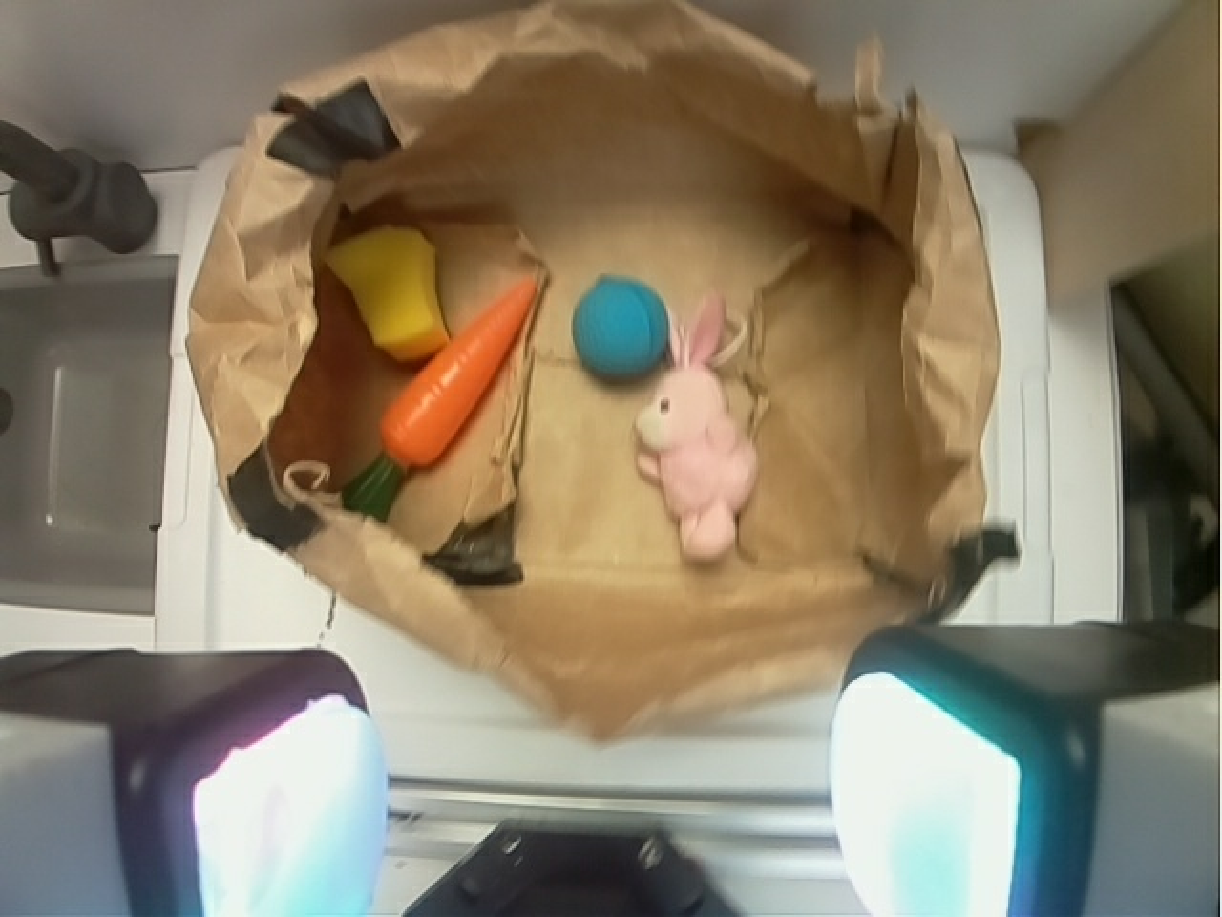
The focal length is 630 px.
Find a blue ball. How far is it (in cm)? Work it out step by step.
Position in the image: (617, 323)
Opposite edges: (620, 276), (620, 383)
Span in the image = 383 - 276 = 107 px
Actual span ≈ 4.4 cm
Depth = focal length · actual span / span in the image = 630 · 4.4 / 107 = 25.9 cm
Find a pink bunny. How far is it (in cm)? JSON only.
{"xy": [695, 453], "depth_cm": 25.3}
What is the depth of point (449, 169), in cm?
27.5
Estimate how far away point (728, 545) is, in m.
0.249
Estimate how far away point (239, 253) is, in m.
0.183
